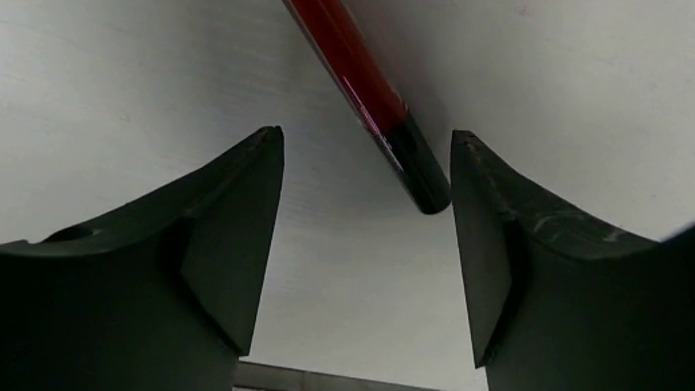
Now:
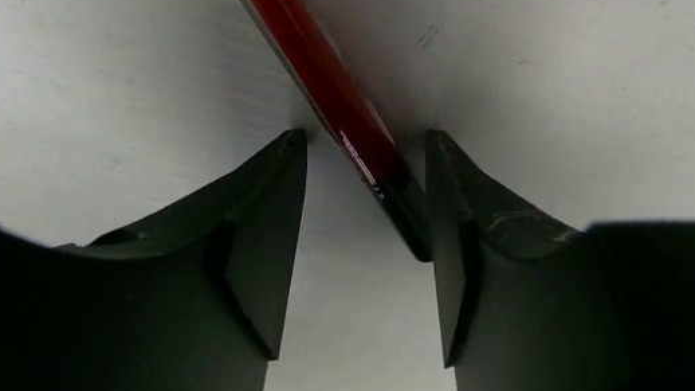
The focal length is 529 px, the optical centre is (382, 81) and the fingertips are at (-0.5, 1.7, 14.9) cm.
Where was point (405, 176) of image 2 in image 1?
[412, 133]
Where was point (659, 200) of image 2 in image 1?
[659, 155]
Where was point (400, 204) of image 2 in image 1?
[408, 161]
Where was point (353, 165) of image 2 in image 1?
[356, 115]
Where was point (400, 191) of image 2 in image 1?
[410, 152]
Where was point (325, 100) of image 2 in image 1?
[330, 48]
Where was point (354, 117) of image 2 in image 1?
[359, 66]
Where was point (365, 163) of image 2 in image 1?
[369, 112]
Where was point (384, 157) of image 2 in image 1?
[388, 108]
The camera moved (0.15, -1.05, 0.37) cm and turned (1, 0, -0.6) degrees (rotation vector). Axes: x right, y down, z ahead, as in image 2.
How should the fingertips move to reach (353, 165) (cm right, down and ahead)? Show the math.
Match in image 1: (356, 115)
Lens distortion: small
Without the rotation = (356, 115) rotated by (-1, 0, 0.6) degrees = (356, 124)
Shift in y = 124 - 165 = -41 px
Pixels from centre = 124 - 81 = 43 px
Depth = (focal length × move down - pixels from centre × move ahead) / shift = (529 × (-1.05) - 43 × 0.37) / (-41) = (-555.45 - 15.91) / (-41) = -571.36 / (-41) = 13.9 cm
Right of the camera = (x - centre x) × depth / focal length = (353 - 382) × 13.9 / 529 = -0.8 cm
Down from the camera = (y - centre y) × depth / focal length = (165 - 81) × 13.9 / 529 = 2.2 cm
Offset = (right, down, depth) - fingertips = (-0.8, 2.2, 13.9) - (-0.5, 1.7, 14.9) = (-0.3, 0.5, -1.0) cm
Would closing now pinch that exact spot? yes
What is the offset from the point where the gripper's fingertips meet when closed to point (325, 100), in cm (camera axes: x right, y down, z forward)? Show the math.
Match in image 1: (330, 48)
Lens distortion: small
Without the rotation = (330, 48) rotated by (-1, 0, 0.6) degrees = (330, 57)
Shift in y = 57 - 100 = -43 px
Pixels from centre = 57 - 81 = -24 px
Depth = (focal length × move down - pixels from centre × move ahead) / shift = (529 × (-1.05) - (-24) × 0.37) / (-43) = (-555.45 - (-8.88)) / (-43) = -546.57 / (-43) = 12.7 cm
Right of the camera = (x - centre x) × depth / focal length = (325 - 382) × 12.7 / 529 = -1.4 cm
Down from the camera = (y - centre y) × depth / focal length = (100 - 81) × 12.7 / 529 = 0.5 cm
Offset = (right, down, depth) - fingertips = (-1.4, 0.5, 12.7) - (-0.5, 1.7, 14.9) = (-0.9, -1.2, -2.2) cm
Would closing now pinch that exact spot? no
